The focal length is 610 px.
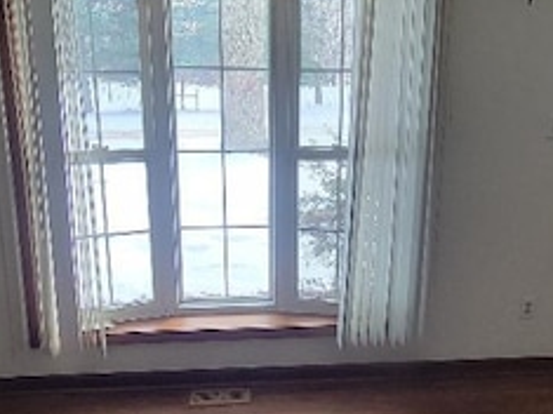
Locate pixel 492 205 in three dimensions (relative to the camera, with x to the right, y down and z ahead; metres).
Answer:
(1.02, 0.00, 2.82)

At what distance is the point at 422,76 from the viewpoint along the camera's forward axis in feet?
8.54

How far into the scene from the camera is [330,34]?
276 centimetres

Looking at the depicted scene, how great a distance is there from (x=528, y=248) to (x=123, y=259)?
1933mm

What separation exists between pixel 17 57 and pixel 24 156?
1.32 ft

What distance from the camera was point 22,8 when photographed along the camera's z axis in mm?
2428

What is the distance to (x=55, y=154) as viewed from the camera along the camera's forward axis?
102 inches

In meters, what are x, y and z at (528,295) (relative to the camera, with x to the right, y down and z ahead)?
(1.24, 0.43, 2.94)

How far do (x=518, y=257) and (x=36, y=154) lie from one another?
7.33 ft

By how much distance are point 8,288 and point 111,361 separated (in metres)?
0.57

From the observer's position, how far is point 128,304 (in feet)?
9.71

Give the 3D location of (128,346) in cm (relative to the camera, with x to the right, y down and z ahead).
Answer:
(-69, 66, 286)

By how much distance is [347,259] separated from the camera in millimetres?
2766

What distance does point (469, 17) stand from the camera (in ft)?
8.62

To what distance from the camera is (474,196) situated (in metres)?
2.80

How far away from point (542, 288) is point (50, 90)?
2.43m

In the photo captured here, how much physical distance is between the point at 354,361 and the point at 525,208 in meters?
1.10

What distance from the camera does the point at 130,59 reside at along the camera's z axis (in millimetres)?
2687
